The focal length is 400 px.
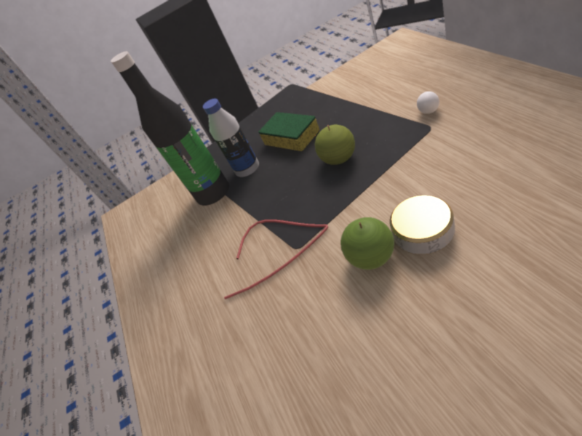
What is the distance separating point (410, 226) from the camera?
1.804 feet

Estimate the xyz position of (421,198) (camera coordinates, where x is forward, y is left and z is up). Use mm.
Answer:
(575, -186, 27)

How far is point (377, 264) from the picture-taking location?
53.5cm

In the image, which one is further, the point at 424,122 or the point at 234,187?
the point at 234,187

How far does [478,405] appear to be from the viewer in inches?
16.27

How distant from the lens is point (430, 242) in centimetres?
53.0

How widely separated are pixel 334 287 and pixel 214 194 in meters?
0.334

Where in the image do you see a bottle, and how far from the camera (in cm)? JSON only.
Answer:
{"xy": [230, 139], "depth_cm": 75.9}

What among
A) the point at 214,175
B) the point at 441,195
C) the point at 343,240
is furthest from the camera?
the point at 214,175

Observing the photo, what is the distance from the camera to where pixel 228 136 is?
75.4 cm

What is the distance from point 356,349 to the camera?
0.498m

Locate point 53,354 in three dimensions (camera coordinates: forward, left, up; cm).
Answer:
(195.5, 115.0, -66.4)

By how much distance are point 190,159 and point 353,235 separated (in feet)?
1.149

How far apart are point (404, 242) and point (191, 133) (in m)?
0.411

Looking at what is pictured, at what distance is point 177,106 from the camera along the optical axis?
69.3 centimetres

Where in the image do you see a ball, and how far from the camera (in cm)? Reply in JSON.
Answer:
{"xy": [428, 102], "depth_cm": 72.3}

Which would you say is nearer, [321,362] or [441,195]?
[321,362]

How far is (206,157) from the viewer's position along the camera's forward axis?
2.458 ft

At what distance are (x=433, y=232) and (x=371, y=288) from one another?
0.367ft
